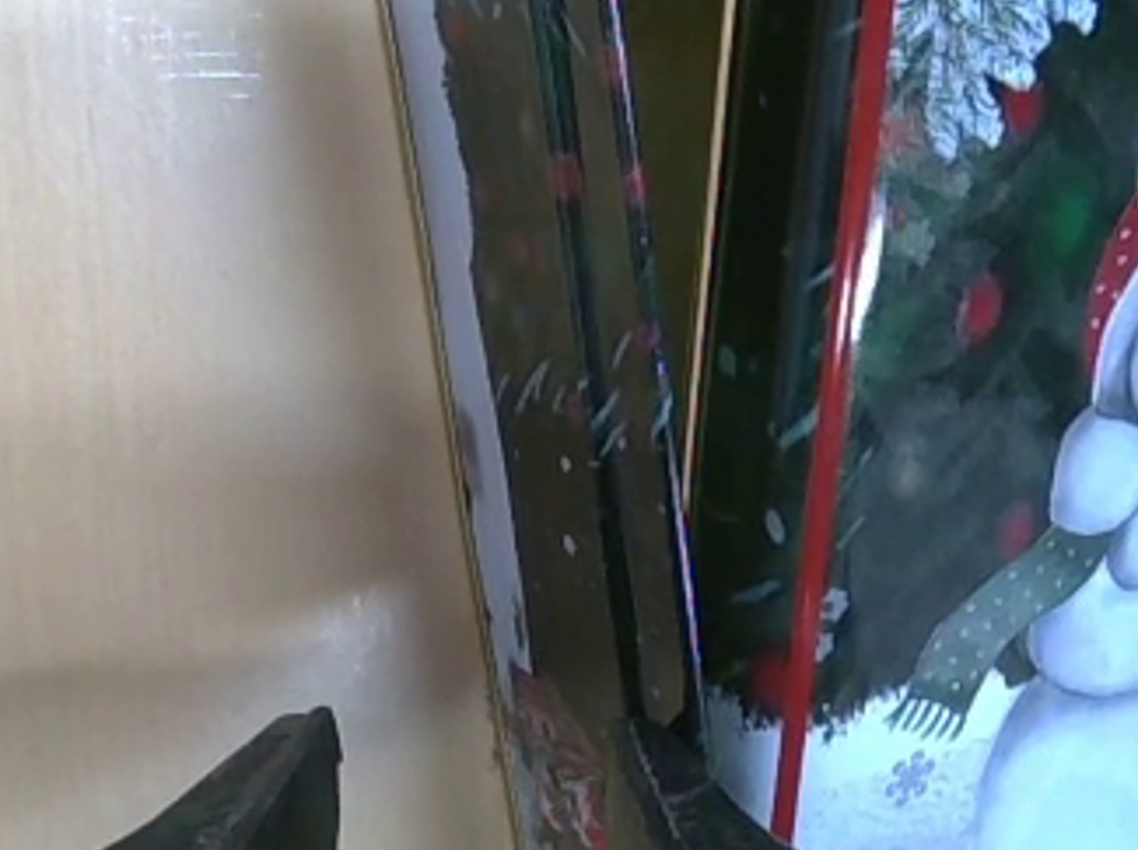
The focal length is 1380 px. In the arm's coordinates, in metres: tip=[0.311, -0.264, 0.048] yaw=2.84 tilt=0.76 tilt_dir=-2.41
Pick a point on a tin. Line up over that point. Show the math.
Tin: pixel (569, 578)
Where the gripper would land: (360, 658)
Gap right in the picture ≈ 0.012 m
Gap up in the picture ≈ 0.017 m
Picture right, in the arm's axes = (cos(yaw), sin(yaw)) = (cos(2.84), sin(2.84)) = (-0.955, 0.297)
Picture up, in the arm's axes = (-sin(yaw), cos(yaw)) = (-0.297, -0.955)
Move = gap right × picture right + gap up × picture up = 0.012 × (-0.955, 0.297) + 0.017 × (-0.297, -0.955) = (-0.017, -0.013) m
Goal = tip + move = (0.311, -0.264) + (-0.017, -0.013) = (0.294, -0.277) m
Distance to move = √((-0.017)² + (-0.013)²) = 0.021 m
Lined up to begin with (within 0.02 m)? 0.021 ≥ 0.02, so no
